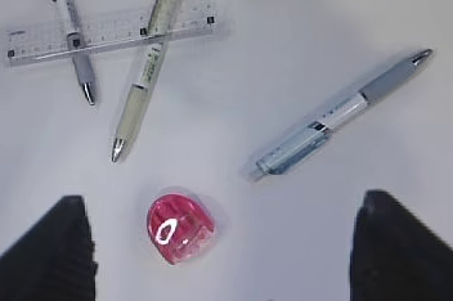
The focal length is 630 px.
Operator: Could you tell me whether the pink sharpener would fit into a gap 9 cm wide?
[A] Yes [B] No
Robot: A
